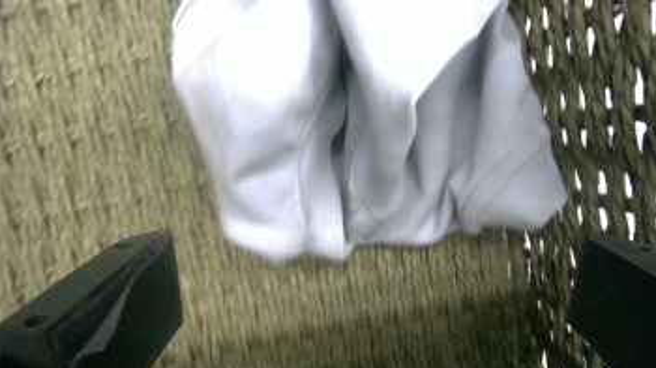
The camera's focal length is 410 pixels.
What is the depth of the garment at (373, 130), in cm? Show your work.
Actual size ≈ 11.3 cm
Opposite edges: (195, 130), (546, 130)
Size in pixels = 546 - 195 = 351 px
Distance = focal length · actual size / size in pixels = 410 · 11.3 / 351 = 13.2 cm
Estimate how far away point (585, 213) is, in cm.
12.9
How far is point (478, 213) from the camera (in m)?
0.145
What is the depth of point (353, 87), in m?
0.136
